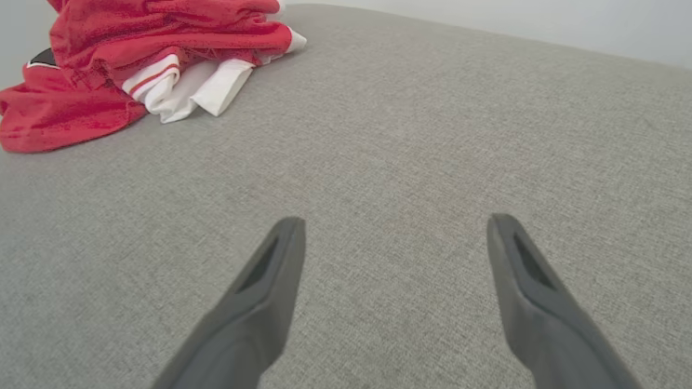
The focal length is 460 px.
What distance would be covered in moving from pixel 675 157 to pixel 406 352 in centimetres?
17.7

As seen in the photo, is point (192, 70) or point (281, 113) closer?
point (281, 113)

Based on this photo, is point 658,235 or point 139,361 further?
point 139,361

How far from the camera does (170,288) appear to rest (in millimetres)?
237

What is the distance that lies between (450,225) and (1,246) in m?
0.285

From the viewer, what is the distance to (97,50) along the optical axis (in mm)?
360

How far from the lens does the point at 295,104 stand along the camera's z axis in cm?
34.2

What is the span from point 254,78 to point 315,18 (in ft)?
0.485

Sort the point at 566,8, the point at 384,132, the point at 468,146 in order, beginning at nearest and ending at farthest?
the point at 468,146 < the point at 384,132 < the point at 566,8

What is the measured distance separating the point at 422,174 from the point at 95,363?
182 mm

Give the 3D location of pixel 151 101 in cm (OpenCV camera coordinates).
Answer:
(-14.0, -6.7, 35.7)

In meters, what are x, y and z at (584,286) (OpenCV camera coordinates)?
(0.097, 0.037, 0.172)

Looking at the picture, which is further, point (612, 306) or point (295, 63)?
point (295, 63)

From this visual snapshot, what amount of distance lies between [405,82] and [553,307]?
28.0 cm

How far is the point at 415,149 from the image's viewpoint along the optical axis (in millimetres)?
267

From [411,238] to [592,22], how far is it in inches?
17.07

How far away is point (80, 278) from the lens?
0.265 meters

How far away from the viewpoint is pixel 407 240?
0.704ft

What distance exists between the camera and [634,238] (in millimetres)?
183

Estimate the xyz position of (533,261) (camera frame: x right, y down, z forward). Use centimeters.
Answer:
(3.8, 1.4, 8.9)

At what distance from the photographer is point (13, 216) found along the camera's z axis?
1.099ft

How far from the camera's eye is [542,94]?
0.950ft

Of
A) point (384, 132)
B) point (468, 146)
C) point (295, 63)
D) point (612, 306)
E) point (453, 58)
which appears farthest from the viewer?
point (295, 63)
